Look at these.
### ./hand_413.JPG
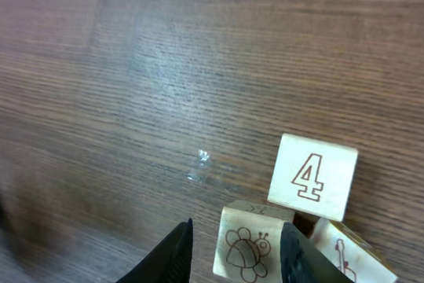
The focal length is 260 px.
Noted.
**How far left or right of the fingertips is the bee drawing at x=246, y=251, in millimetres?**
right 5mm

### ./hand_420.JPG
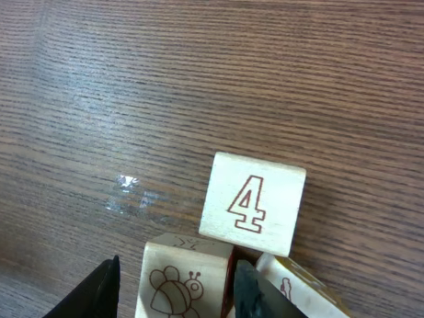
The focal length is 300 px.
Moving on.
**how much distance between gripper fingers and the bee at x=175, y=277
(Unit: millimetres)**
9mm

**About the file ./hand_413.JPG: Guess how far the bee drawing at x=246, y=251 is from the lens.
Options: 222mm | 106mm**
106mm

